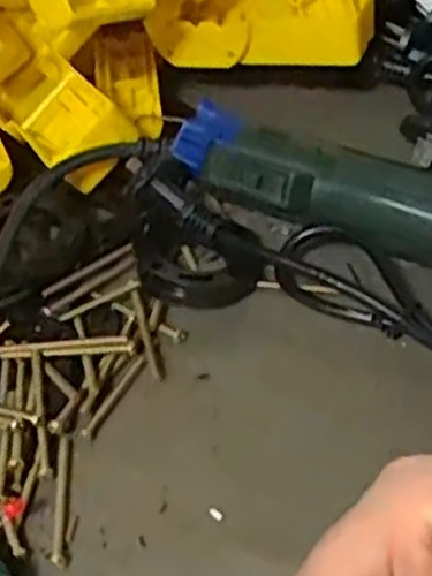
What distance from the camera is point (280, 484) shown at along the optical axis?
326 mm

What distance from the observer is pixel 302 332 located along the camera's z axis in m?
0.381

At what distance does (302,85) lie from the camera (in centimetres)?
51.4

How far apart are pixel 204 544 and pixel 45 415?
86mm

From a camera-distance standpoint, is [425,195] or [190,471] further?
[425,195]

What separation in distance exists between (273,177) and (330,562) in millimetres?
248

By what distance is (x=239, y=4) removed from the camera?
0.497 m

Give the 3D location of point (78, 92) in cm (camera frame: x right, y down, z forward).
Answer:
(-7.0, -9.9, 46.7)

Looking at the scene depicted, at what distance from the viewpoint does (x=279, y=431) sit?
0.347 m

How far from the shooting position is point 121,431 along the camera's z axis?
0.354m

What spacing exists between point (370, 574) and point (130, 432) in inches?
7.26

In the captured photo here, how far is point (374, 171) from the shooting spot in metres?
0.396

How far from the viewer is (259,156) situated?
0.414m

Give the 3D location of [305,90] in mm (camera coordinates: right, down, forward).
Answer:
(51, -111, 507)

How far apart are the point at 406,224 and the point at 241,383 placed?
4.09 inches

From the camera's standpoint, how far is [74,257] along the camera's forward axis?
1.403ft

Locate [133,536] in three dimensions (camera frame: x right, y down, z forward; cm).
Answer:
(-3.0, 9.1, 31.9)

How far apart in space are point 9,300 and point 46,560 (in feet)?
0.450

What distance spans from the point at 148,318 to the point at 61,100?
147 mm
